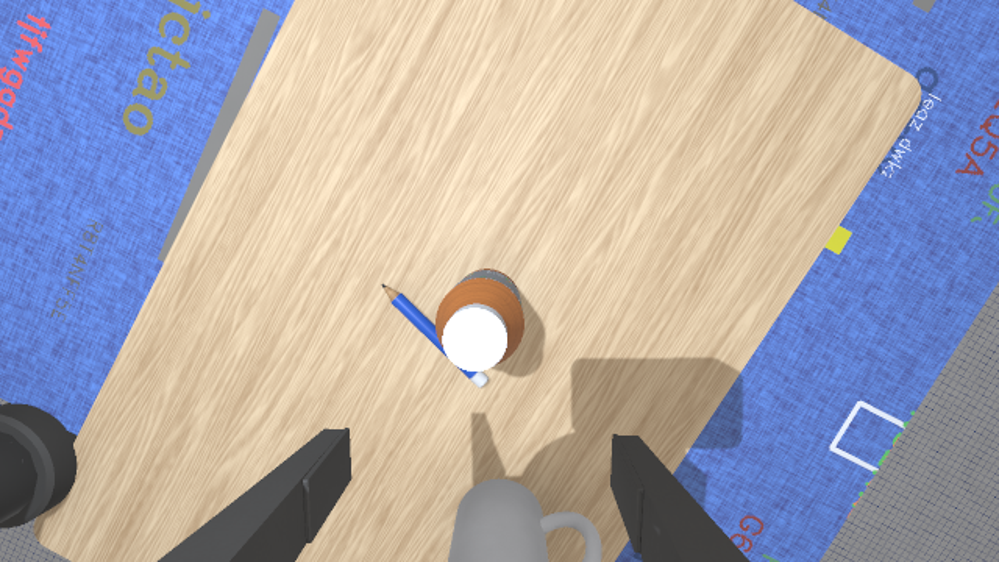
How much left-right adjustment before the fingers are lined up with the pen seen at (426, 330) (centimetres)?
left: 5.2 centimetres
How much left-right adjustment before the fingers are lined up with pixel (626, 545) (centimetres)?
right: 9.9 centimetres
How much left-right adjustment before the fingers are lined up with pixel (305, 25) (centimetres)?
left: 13.6 centimetres
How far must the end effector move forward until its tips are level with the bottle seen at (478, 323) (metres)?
around 0.070 metres
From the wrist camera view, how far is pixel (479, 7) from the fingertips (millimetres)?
around 293 millimetres
